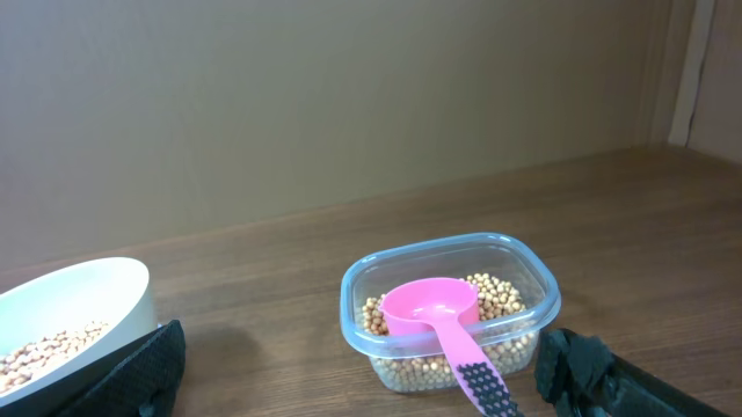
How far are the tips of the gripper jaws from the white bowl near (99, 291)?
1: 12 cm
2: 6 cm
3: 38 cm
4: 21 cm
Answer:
3: 38 cm
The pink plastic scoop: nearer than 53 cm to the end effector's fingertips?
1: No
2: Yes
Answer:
2: Yes
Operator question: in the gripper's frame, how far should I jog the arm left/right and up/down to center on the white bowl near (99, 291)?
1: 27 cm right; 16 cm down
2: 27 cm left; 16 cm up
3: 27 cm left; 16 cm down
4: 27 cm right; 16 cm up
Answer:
3: 27 cm left; 16 cm down
